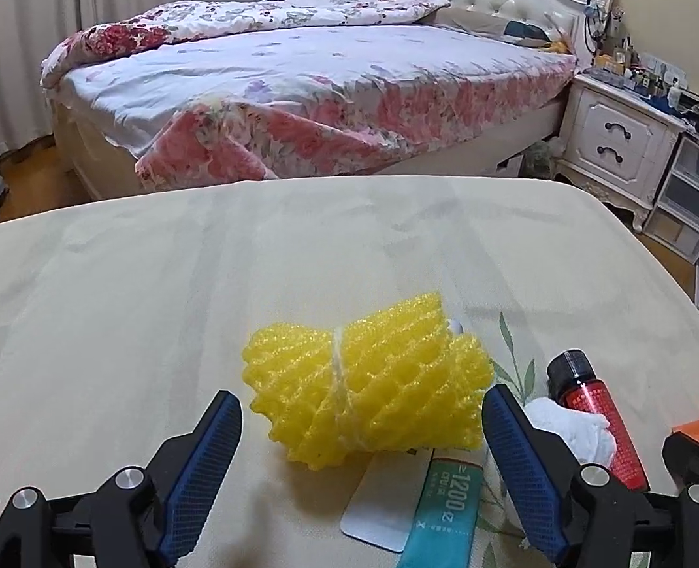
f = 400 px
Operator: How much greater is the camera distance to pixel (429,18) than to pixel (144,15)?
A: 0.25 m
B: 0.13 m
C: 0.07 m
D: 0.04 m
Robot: A
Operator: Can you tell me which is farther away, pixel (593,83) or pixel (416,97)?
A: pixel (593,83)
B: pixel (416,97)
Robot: A
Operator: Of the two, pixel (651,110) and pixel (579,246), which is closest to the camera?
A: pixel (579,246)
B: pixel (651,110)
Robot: A
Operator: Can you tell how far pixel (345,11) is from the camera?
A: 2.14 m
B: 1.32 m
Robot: B
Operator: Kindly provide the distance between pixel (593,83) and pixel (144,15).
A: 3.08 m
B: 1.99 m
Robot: B
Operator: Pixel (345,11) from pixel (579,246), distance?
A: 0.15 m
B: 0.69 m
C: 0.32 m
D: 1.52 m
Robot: D
